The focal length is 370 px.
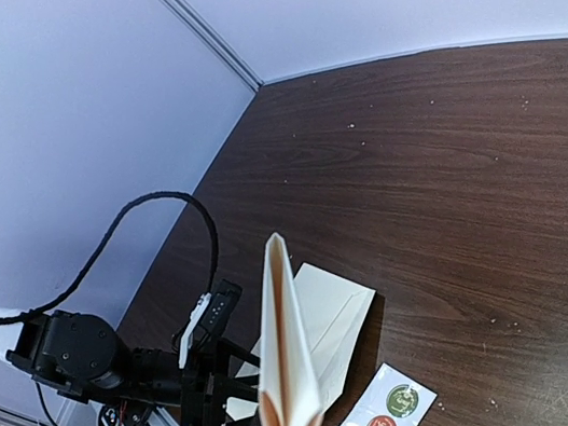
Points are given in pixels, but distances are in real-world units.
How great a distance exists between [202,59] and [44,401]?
897 mm

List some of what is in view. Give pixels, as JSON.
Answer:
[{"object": "edge-on letter", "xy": [282, 365]}]

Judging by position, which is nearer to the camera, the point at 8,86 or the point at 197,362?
the point at 197,362

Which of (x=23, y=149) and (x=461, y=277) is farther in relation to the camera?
(x=23, y=149)

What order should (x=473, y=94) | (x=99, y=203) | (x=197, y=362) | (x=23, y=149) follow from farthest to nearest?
(x=99, y=203) → (x=23, y=149) → (x=473, y=94) → (x=197, y=362)

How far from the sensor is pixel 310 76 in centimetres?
76.6

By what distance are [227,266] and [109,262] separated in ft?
1.031

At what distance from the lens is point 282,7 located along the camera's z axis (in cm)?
66.4

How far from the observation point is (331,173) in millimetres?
543

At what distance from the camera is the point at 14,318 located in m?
0.300

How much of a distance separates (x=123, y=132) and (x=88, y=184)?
5.39 inches

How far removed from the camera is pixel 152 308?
2.117 feet

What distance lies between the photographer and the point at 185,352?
1.045ft

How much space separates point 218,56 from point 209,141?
0.745 feet

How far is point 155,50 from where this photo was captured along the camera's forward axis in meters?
0.756

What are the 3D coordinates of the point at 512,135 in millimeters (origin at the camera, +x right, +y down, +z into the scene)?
(276, -95, 376)

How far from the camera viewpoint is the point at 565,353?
0.755ft

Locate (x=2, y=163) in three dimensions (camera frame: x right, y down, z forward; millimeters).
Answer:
(-537, -99, 551)
